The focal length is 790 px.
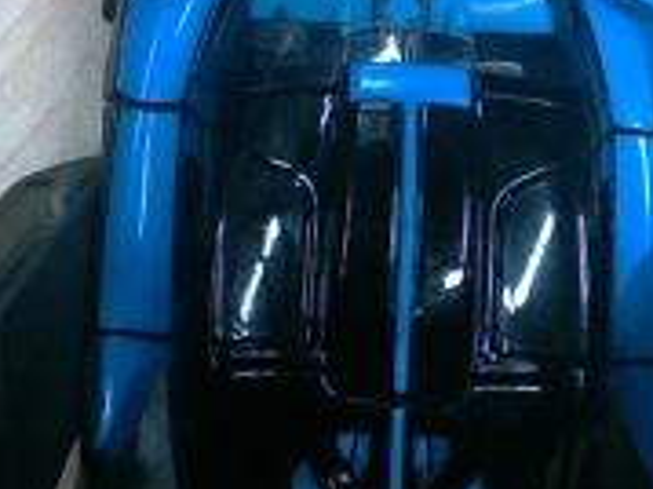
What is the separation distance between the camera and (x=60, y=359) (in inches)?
3.02

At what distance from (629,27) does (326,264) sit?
4.0cm

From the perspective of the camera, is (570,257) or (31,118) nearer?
(570,257)

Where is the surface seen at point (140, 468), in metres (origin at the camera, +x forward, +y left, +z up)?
(0.078, 0.018, -0.022)

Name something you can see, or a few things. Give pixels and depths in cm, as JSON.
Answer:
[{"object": "blue toy car", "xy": [399, 187], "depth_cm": 7.6}]

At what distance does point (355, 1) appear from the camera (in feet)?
0.262

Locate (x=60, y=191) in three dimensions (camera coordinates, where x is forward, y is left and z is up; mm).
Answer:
(82, 28, 6)

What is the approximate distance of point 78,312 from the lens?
80 millimetres

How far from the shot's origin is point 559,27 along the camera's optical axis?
0.263 ft

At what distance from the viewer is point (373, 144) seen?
7.6cm

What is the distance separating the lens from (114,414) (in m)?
0.079

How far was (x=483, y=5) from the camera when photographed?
0.263 feet

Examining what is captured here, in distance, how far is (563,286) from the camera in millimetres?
79

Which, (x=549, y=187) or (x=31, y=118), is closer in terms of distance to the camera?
(x=549, y=187)

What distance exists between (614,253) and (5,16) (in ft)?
0.287

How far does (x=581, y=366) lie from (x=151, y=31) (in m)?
0.055

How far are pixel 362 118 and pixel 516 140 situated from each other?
0.62 inches

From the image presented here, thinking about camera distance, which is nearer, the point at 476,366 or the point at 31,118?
the point at 476,366
